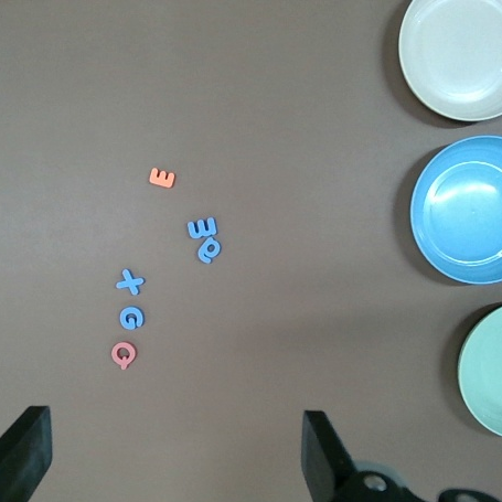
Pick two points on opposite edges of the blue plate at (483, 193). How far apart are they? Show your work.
True span ≈ 19.8 cm
Edge pixels: (482, 136), (482, 284)
Apparent span = 284 - 136 = 148 px
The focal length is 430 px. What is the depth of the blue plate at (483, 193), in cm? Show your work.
Depth = focal length * true span / apparent span = 430 * 19.8 / 148 = 57.5 cm
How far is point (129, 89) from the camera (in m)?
0.581
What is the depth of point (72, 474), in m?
0.618
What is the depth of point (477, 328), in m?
0.583
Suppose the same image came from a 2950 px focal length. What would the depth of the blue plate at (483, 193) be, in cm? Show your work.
Depth = focal length * true span / apparent span = 2950 * 19.8 / 148 = 394.7 cm
